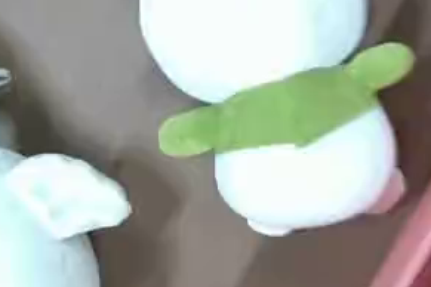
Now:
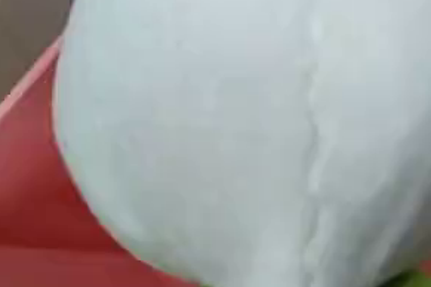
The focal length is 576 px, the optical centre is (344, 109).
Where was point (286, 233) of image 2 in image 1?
out of view
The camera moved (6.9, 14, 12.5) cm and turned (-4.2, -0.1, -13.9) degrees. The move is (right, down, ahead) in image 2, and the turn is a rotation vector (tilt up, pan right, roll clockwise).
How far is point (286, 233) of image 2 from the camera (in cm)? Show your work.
Match in image 1: out of view, so can't triangulate
Depth by eye ≈ 12.0 cm
